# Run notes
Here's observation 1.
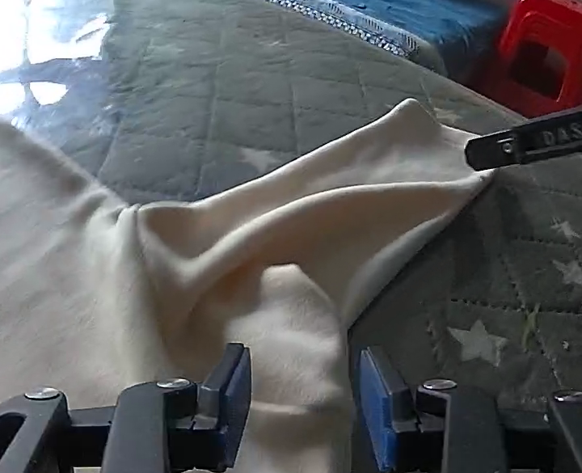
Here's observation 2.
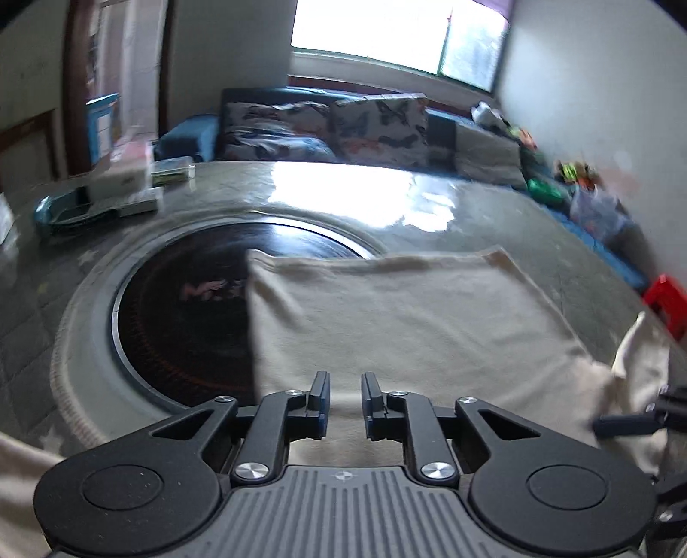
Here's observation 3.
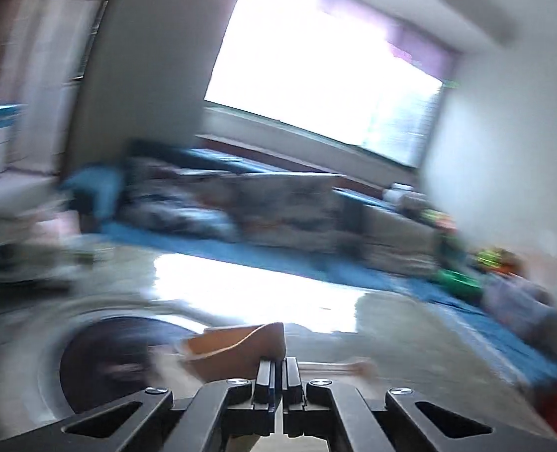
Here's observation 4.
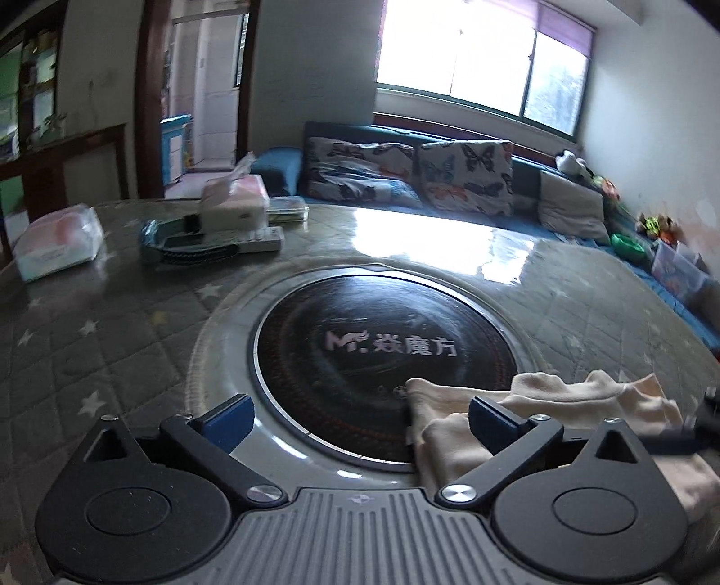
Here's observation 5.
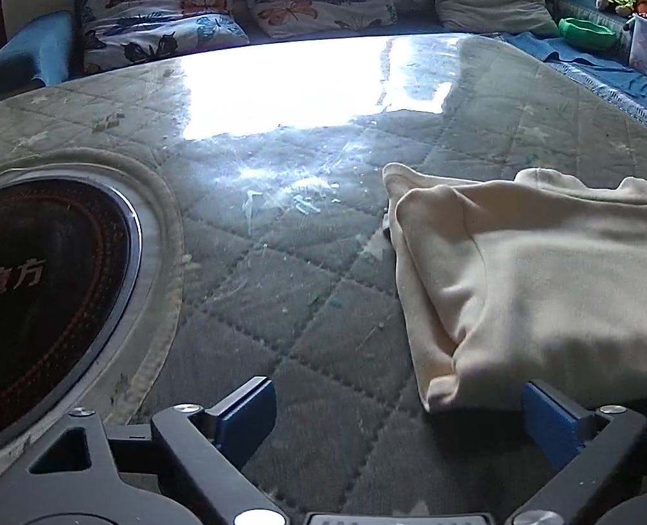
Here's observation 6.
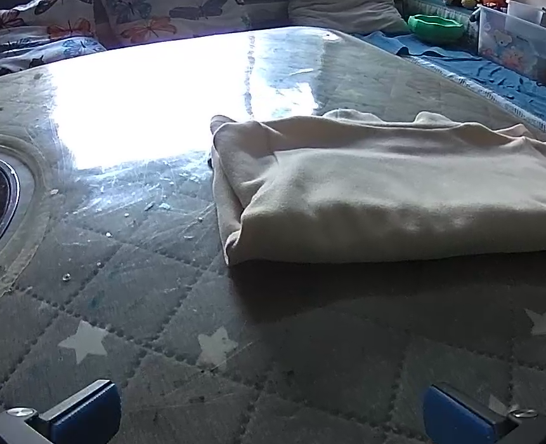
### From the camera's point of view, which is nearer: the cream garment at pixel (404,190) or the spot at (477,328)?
The spot at (477,328)

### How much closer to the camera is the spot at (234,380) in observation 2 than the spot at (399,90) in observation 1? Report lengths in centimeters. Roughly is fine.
25 centimetres

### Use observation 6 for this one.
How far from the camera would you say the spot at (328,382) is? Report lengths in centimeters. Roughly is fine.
18 centimetres

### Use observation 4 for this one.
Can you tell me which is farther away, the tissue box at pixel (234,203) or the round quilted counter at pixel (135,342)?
The tissue box

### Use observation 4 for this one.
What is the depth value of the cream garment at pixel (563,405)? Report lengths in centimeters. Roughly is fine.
22 centimetres

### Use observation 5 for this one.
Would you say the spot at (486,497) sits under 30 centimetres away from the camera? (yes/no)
Yes

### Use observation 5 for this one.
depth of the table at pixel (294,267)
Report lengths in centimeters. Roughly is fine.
25 centimetres

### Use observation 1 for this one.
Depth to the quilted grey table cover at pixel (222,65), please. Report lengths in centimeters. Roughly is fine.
43 centimetres

